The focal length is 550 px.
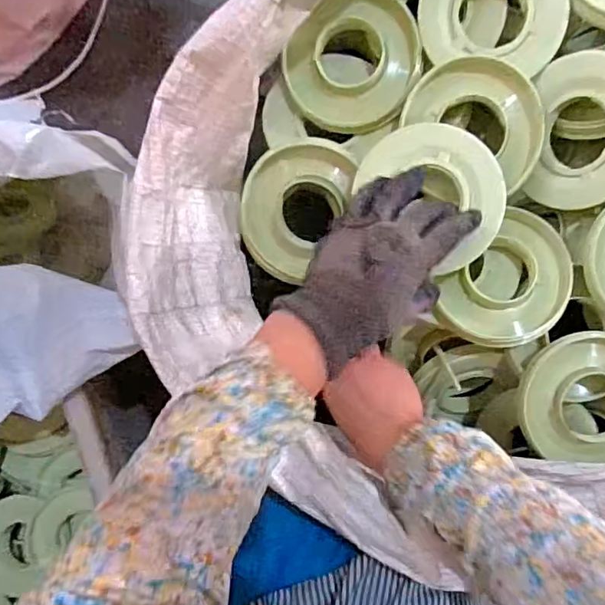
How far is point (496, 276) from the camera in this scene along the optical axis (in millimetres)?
513

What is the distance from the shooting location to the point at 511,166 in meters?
0.506

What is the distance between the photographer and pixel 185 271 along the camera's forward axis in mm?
538

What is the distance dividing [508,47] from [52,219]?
796 mm

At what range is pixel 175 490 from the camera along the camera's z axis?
0.311 meters

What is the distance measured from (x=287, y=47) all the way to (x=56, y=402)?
0.451 m

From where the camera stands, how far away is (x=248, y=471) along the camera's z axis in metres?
0.328

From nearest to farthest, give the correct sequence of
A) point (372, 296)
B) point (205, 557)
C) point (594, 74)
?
point (205, 557), point (372, 296), point (594, 74)

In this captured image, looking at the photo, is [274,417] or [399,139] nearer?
[274,417]

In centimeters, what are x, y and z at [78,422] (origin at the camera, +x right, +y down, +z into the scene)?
(-25.4, 14.2, 66.7)

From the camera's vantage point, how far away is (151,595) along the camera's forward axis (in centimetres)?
29.4

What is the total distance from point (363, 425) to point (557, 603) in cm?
19.7

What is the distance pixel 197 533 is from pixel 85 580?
0.189ft

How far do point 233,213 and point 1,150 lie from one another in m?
0.200

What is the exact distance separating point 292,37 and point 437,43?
0.443 feet

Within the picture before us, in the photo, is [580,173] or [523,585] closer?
[523,585]

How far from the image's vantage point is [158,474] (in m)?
0.316

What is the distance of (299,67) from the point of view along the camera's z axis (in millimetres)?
556

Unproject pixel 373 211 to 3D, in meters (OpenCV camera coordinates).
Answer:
(0.055, -0.067, 0.418)

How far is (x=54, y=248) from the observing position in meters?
1.030

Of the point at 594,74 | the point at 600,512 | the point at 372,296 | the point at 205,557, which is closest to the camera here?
the point at 205,557

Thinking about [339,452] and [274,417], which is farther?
[339,452]

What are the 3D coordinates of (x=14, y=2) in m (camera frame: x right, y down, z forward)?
(-0.481, -0.506, 1.068)
